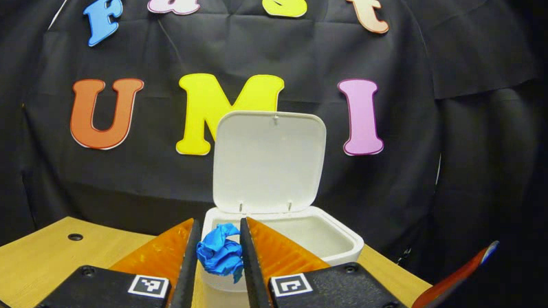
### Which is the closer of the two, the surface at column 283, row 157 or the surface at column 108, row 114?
surface at column 283, row 157

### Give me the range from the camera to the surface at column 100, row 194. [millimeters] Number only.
541

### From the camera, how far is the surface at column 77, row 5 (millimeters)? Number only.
424

